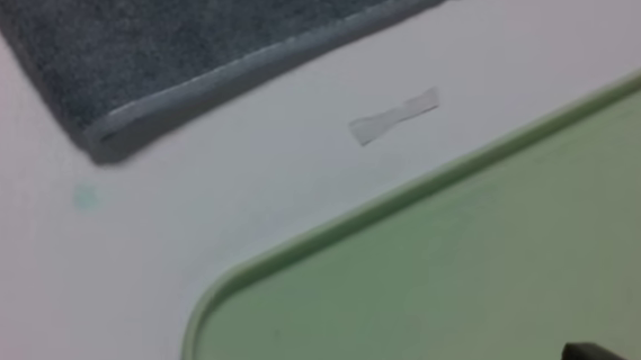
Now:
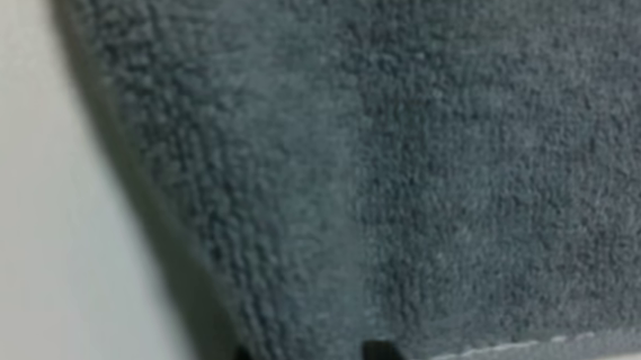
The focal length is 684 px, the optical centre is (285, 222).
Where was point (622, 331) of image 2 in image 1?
[316, 31]
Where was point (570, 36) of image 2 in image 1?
out of view
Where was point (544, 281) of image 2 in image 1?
[262, 17]
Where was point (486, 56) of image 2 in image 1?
out of view
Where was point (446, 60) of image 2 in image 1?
out of view
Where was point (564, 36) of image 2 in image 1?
out of view
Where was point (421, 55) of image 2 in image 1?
out of view
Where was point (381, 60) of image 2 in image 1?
out of view
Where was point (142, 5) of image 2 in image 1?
out of view
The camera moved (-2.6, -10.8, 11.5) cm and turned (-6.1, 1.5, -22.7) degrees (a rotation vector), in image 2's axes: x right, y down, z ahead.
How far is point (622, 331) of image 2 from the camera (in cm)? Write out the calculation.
Same point in image 1: (316, 31)
Lens distortion: small
Corrected for the turn = (316, 31) rotated by (6.1, -1.5, 22.7) degrees = (387, -23)
Disparity in y = -23 - 331 = -354 px
Pixels from centre = -23 - 222 = -245 px
Depth = (focal length · move down - pixels from centre · move ahead) / disparity = (684 · (-10.8) - (-245) · 11.5) / (-354) = (-7387.2 - (-2817.5)) / (-354) = -4569.7 / (-354) = 12.9 cm
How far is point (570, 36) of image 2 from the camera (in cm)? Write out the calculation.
Same point in image 1: out of view, so can't triangulate
Depth ≈ 11.4 cm
